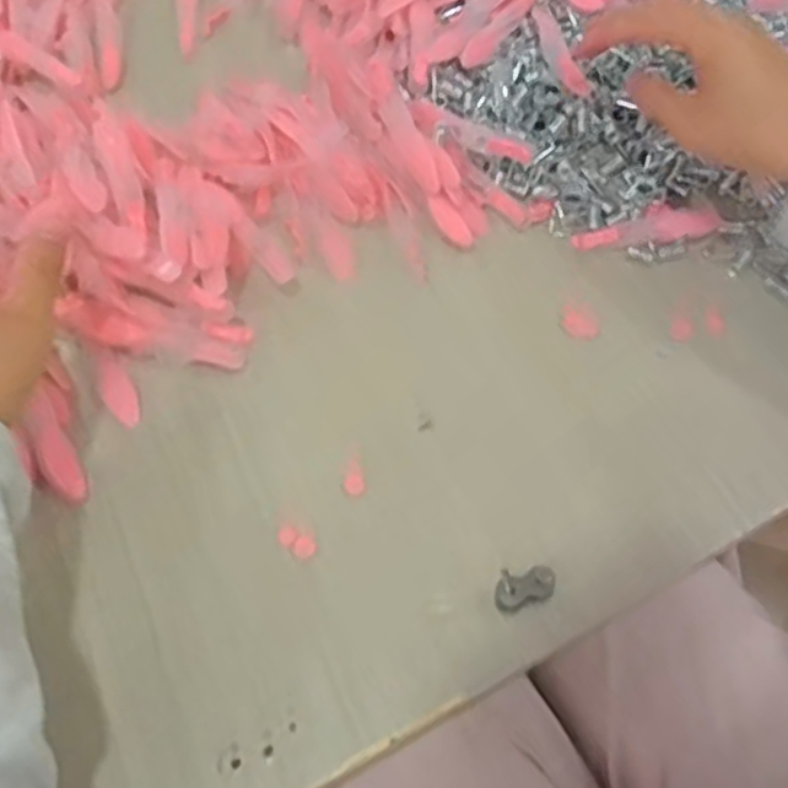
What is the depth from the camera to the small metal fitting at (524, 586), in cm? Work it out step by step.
Edge pixels: (494, 590), (555, 590)
Real size parallel to the image plane ~ 2.4 cm
Apparent size = 555 - 494 = 61 px
Focal length ~ 840 px
Distance = focal length * real size / apparent size = 840 * 2.4 / 61 = 33.0 cm
